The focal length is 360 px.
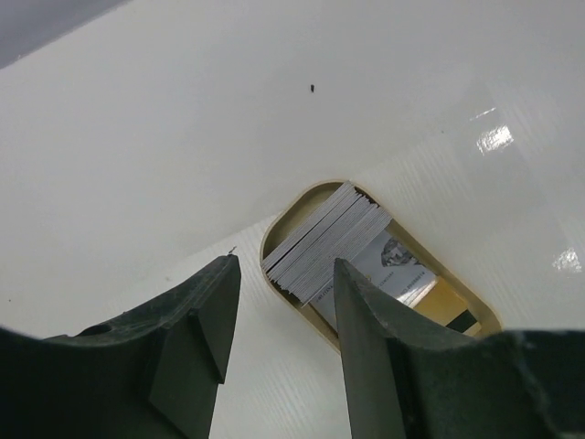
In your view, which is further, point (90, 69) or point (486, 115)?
point (90, 69)

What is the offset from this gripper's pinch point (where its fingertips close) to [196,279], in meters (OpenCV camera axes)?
(-0.026, 0.001, -0.038)

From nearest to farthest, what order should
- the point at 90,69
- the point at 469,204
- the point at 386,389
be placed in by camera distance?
the point at 386,389, the point at 469,204, the point at 90,69

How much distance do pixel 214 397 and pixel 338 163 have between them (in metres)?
0.230

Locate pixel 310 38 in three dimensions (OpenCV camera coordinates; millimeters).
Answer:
(12, -161, 311)

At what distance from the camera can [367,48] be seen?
30.7 centimetres

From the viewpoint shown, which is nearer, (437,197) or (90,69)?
(437,197)

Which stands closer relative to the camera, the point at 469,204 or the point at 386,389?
the point at 386,389

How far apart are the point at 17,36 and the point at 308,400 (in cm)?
42.0

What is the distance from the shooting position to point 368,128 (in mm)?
304

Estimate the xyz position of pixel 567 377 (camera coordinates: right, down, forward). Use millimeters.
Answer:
(24, 14, 31)

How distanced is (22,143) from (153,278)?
178 mm

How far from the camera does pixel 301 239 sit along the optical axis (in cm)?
24.6

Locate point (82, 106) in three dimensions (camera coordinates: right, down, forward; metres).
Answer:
(-0.196, -0.107, 0.324)

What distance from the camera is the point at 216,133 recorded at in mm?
313

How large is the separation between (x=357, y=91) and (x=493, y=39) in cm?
12.2

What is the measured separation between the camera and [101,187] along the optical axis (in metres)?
0.319

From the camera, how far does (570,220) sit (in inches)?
11.40

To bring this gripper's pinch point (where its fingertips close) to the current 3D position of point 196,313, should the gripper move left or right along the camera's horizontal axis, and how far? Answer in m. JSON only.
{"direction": "left", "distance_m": 0.020}

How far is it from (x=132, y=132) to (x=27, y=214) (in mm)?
123

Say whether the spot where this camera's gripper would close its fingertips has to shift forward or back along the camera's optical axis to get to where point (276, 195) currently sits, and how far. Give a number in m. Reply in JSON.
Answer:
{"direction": "forward", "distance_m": 0.158}

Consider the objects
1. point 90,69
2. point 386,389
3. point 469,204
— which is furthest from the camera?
point 90,69

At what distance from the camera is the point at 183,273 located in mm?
311

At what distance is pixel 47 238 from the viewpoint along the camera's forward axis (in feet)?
1.053

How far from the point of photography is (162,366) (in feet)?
0.219

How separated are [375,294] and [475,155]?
0.812 feet

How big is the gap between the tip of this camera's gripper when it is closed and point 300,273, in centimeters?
9.7
